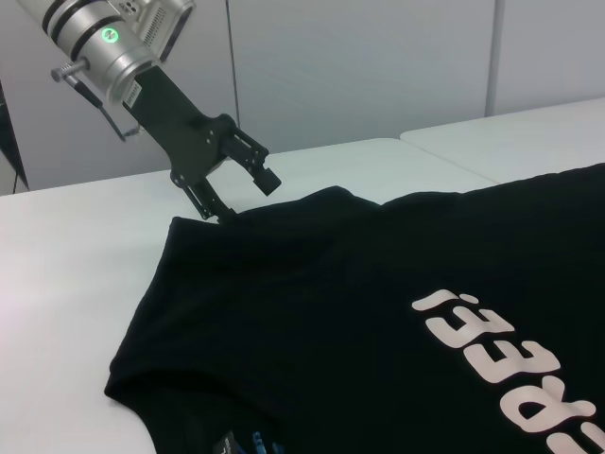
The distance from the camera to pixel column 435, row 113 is 35.2 in.
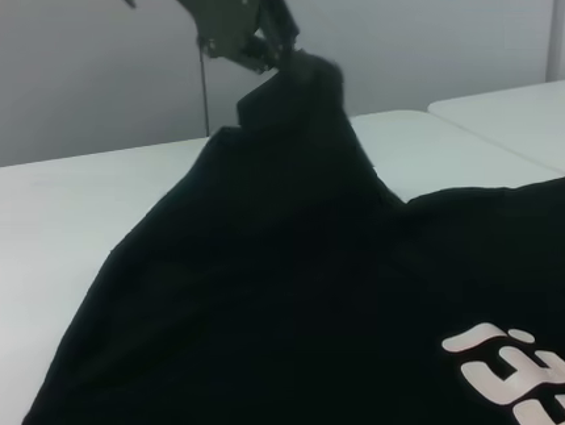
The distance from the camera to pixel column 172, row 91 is 34.1 in.
